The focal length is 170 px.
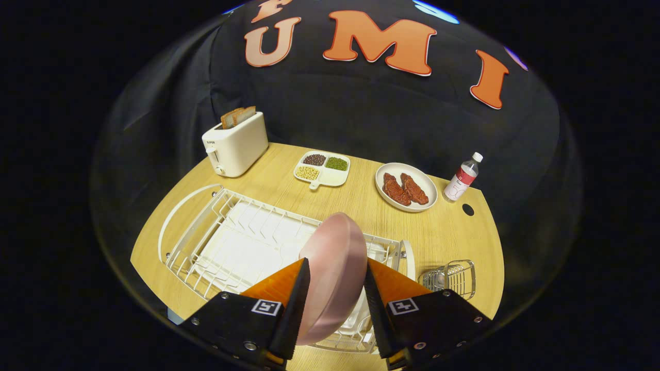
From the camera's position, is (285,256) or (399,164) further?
(399,164)

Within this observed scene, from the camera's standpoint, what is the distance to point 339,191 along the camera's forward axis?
17.04 inches

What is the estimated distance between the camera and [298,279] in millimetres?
101

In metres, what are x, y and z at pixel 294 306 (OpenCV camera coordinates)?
(-0.022, 0.073, 0.071)

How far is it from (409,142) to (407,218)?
0.32 meters

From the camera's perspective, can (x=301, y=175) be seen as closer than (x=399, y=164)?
Yes

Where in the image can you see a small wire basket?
(454, 275)

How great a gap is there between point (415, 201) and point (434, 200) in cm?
5.7

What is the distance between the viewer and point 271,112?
0.59 metres

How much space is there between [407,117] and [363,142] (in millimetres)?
197

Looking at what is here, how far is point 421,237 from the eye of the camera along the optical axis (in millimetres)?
342

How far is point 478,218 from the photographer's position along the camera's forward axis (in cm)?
38.8

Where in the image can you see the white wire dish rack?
(227, 226)

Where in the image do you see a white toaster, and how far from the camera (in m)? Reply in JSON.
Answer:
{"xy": [234, 147], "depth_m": 0.369}

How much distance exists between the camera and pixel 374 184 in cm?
46.3

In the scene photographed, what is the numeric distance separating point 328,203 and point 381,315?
34.4 centimetres

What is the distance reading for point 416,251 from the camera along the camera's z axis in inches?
12.48

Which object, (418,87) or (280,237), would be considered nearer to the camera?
(280,237)

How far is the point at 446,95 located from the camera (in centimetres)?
35.2

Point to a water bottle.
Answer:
(463, 179)

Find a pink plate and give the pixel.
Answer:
(335, 247)

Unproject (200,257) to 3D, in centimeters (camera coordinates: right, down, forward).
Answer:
(-28.8, 16.0, 24.7)
